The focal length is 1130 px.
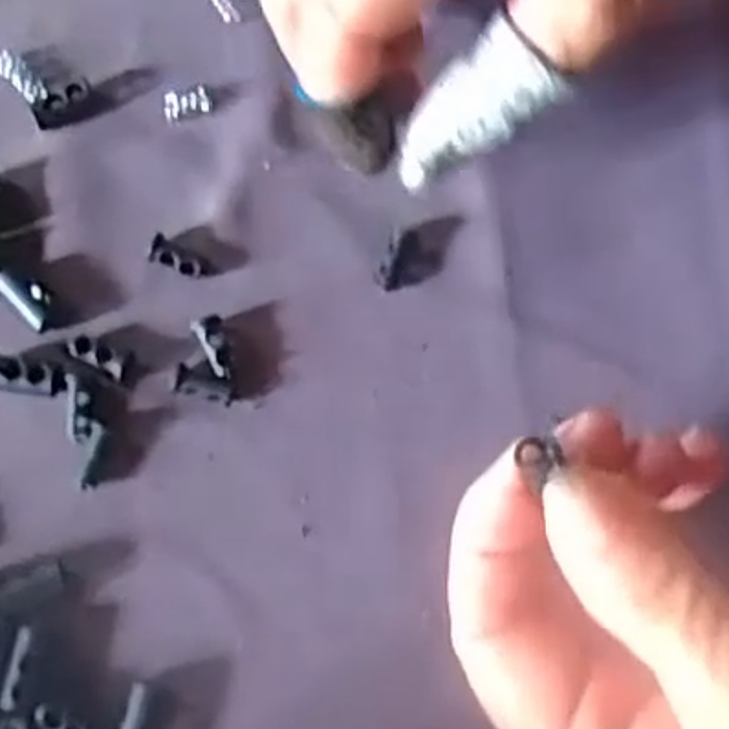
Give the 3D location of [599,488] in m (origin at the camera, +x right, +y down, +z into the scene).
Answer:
(0.046, 0.024, 0.226)

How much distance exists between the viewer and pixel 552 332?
29.5 centimetres

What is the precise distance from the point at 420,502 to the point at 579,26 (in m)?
0.122

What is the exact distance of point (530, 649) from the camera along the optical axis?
0.232 m

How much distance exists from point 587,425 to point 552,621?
0.131ft

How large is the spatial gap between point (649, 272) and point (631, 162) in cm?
3.0

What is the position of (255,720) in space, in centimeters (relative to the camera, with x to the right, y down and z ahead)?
(-2.6, 8.3, 27.5)

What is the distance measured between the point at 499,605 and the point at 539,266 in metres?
0.099

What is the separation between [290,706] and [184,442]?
0.223 ft

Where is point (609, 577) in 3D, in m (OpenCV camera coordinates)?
(0.047, 0.040, 0.222)

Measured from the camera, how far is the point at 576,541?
22.5 centimetres

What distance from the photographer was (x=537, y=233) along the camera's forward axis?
0.298m

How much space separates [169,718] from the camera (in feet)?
0.892

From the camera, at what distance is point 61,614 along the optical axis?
0.277 metres

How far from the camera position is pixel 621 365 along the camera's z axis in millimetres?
294

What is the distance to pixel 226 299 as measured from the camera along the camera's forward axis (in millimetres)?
295

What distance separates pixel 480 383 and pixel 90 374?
0.327ft

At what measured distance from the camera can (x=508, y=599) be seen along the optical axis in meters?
0.235
